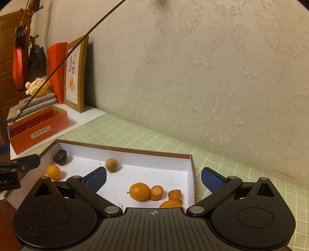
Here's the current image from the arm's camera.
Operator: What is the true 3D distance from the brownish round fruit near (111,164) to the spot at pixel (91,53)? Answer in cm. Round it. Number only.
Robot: 52
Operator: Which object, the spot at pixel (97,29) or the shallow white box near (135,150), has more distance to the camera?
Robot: spot at pixel (97,29)
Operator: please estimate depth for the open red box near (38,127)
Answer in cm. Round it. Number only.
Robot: 36
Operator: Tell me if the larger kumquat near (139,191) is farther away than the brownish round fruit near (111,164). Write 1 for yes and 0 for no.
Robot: 0
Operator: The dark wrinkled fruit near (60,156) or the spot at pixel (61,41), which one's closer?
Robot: dark wrinkled fruit near (60,156)
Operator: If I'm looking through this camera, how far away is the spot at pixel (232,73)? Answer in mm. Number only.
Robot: 262
